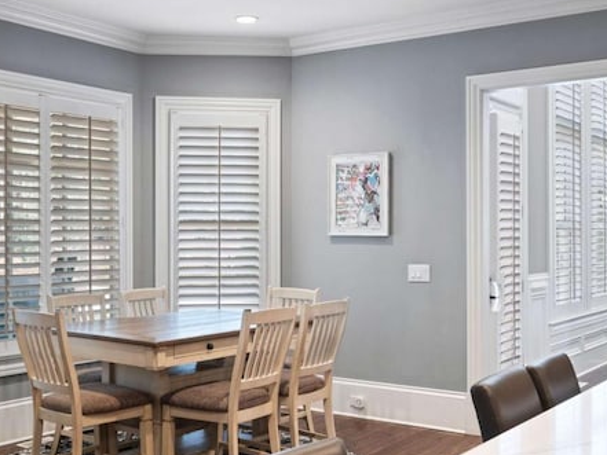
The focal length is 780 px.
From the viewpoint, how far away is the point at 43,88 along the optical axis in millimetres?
4977

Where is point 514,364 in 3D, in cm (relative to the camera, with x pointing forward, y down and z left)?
(543, 94, -144)

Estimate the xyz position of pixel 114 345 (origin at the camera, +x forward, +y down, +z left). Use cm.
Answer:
(374, 57, 91)

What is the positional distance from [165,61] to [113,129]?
68cm

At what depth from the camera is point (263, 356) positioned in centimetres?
375

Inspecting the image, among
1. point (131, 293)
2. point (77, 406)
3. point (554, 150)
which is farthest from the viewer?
point (554, 150)

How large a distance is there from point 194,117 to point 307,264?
136cm

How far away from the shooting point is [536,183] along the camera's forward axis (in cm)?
651

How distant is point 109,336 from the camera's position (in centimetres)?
377

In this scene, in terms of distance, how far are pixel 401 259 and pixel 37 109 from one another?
2.59 meters

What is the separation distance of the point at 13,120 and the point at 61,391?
6.70ft

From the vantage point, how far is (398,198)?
5.42m

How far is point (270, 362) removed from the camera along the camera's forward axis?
3.82 m

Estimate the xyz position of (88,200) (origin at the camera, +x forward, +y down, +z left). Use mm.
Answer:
(5286, -187, 1462)

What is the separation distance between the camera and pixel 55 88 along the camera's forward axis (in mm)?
5054

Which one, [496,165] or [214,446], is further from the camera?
[496,165]

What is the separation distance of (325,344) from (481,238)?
4.78 feet

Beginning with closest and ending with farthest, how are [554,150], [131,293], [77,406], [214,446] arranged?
1. [77,406]
2. [214,446]
3. [131,293]
4. [554,150]

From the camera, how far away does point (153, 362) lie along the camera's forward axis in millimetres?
3576

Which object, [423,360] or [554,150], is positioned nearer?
[423,360]

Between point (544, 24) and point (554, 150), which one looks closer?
point (544, 24)

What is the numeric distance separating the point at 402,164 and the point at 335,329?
1.60m

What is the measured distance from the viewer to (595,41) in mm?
4666
